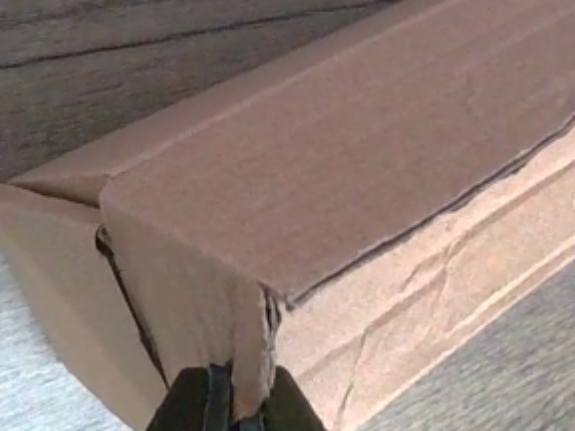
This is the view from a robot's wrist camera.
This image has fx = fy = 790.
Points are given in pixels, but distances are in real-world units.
Operator: What is the direct line distance between the spot at pixel (522,394) and the spot at pixel (294,206)? Roughly is fine.
Robot: 23 cm
Operator: Depth check: which is nearer the camera, the spot at pixel (294,206) or the spot at pixel (538,328)?
Robot: the spot at pixel (294,206)
Operator: What's the depth of the spot at pixel (522,394) in this frame? Roughly is fine.
Robot: 29 cm
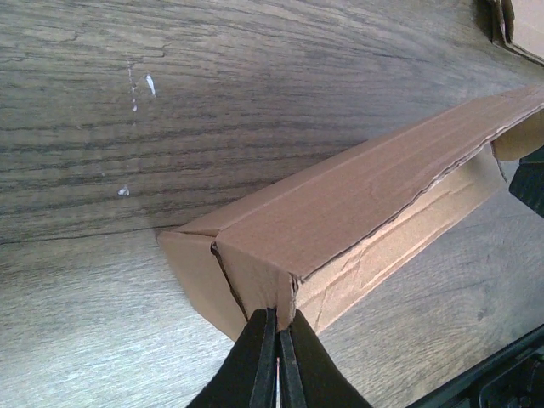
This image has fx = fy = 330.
Operator: What is the direct line distance between the spot at pixel (234,73) and the spot at pixel (158,332)? Roughly is fine.
Robot: 17 cm
Operator: Depth check: which is nearer the camera, the spot at pixel (263,264) or the spot at pixel (234,73)?
Robot: the spot at pixel (263,264)
Operator: What's the depth of the spot at pixel (116,197) in this frame? Roughly is fine.
Robot: 18 cm
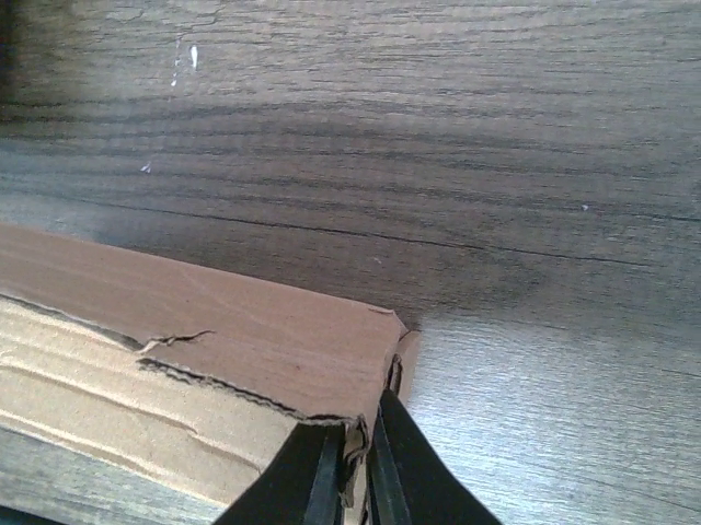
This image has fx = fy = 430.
Operator: What is the direct line distance between the spot at pixel (593,308) and the spot at pixel (576,389)? Roughly is fine.
Robot: 3 cm
Operator: Depth check: which is nearer the camera, the spot at pixel (256,246) or the spot at pixel (576,389)?
Robot: the spot at pixel (576,389)
Operator: What's the depth of the spot at pixel (275,126) in this frame? Roughly is fine.
Robot: 21 cm
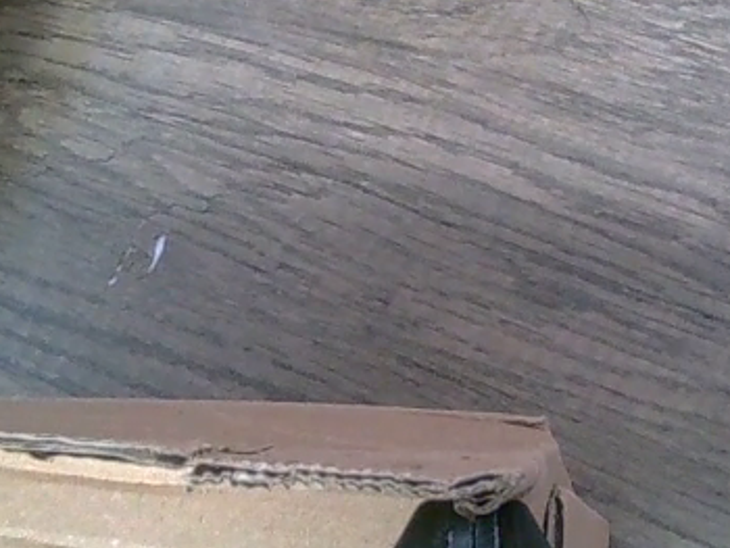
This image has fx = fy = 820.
Operator: What is the direct line distance between the spot at pixel (84,134) and the spot at pixel (691,51)? Roughly is fine.
Robot: 20 cm
Operator: Depth check: which is nearer the camera, the spot at pixel (372,165) or the spot at pixel (167,544)?
Robot: the spot at pixel (167,544)
Operator: What's the depth of the spot at pixel (626,365) in this frame? Roughly is fine.
Robot: 21 cm
